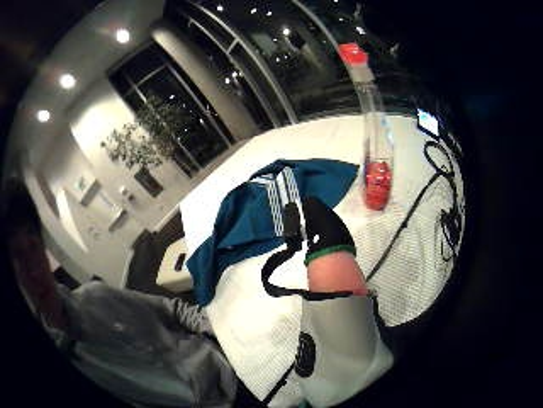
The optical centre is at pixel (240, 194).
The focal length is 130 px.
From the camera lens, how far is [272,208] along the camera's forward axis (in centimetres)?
29.6

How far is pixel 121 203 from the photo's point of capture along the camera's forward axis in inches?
88.41

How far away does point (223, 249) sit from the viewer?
11.87 inches

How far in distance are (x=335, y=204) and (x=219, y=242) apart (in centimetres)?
28.3

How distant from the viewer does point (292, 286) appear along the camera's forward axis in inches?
7.36

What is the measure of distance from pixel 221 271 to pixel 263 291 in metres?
0.120

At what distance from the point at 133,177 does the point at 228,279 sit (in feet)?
10.028

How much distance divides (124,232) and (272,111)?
13.704 feet

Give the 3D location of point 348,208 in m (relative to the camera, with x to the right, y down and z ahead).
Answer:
(0.226, 0.028, 0.226)

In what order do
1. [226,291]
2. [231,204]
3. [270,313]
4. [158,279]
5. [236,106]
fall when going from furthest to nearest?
1. [236,106]
2. [158,279]
3. [231,204]
4. [226,291]
5. [270,313]

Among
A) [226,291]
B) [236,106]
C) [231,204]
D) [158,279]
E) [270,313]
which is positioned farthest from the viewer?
[236,106]

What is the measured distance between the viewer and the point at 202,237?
1.492 ft

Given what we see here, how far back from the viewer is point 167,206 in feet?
9.110

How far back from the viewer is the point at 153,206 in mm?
2624

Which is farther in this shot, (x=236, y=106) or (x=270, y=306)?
(x=236, y=106)

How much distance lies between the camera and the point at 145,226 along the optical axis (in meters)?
2.622

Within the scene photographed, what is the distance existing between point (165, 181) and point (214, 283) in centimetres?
290.3

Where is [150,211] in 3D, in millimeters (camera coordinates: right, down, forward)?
(-2064, 382, 2611)

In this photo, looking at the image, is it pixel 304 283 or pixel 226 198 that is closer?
pixel 304 283

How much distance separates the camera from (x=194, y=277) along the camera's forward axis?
0.997ft

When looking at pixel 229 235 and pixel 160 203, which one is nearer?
pixel 229 235

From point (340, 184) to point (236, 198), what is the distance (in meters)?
0.286

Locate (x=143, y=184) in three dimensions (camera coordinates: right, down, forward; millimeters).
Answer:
(-2092, -225, 2411)
